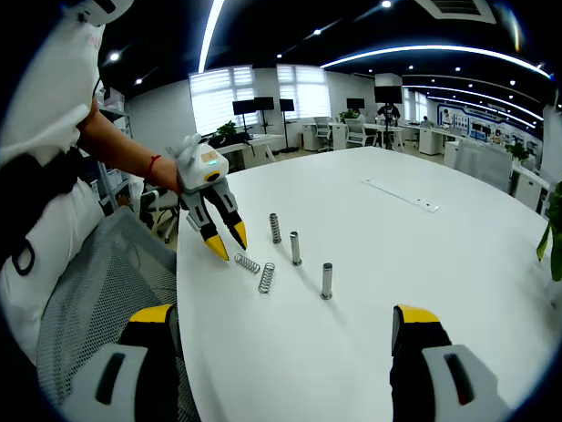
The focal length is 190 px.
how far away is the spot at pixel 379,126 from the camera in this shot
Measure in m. Approximately 3.189 m.
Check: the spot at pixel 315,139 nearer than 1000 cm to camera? yes
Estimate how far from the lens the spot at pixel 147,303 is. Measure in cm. Somewhere near 23.6 cm.
